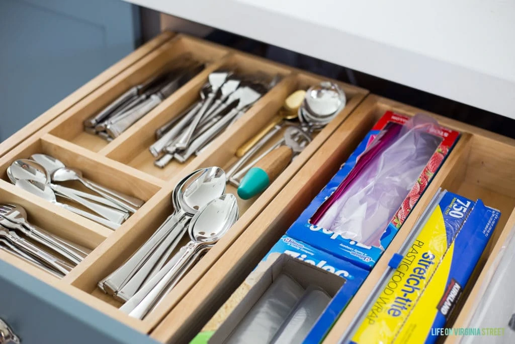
[request] What's the depth to the stainless steel spoon at (x=173, y=224)?
[reply] 888 millimeters
[request] Looking at this photo, what's the depth of the measuring spoon at (x=276, y=120)?
[reply] 1061 millimeters
[request] What depth does the camera see the wooden handled utensil at (x=273, y=163) at?
[reply] 950 millimeters
